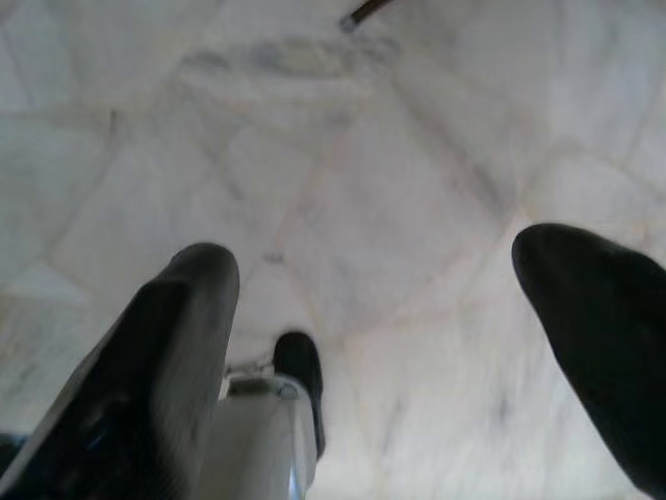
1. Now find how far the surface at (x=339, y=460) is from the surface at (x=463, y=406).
20.3 cm
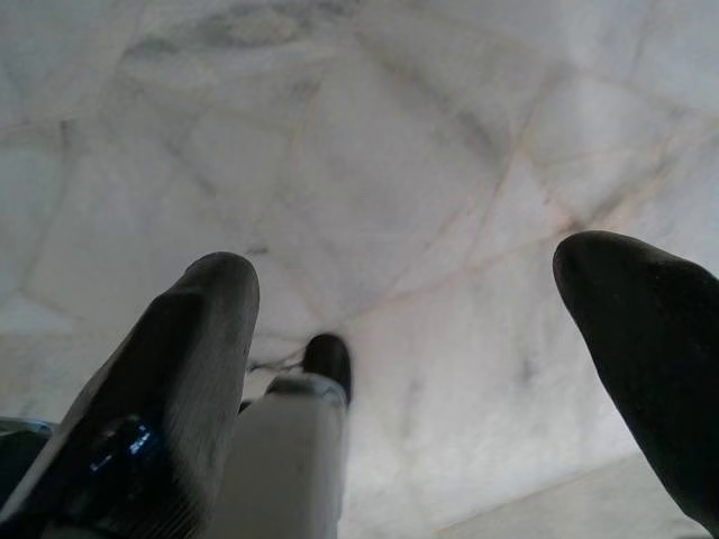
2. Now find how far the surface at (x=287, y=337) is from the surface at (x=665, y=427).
60.0 cm
